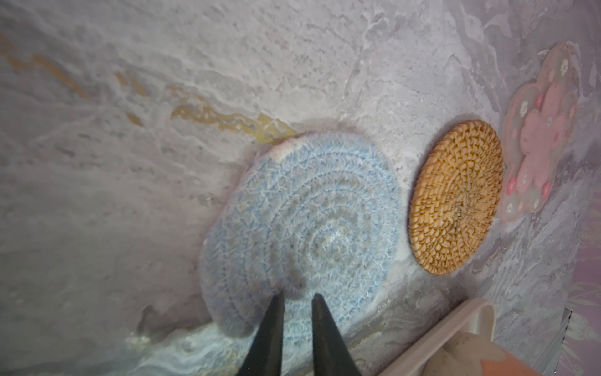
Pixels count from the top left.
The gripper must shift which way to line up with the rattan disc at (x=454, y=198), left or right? Going by the photo, right.
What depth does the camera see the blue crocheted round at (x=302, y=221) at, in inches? 4.0 in from the camera.
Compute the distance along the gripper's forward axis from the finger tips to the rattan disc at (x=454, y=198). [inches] It's 2.6 in.
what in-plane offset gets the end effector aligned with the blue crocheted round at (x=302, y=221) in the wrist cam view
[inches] Needs 0.1 in to the right and 1.1 in up to point at the blue crocheted round at (x=302, y=221).
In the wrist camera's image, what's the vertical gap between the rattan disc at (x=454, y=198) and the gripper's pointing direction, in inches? Looks like 0.5 in up.
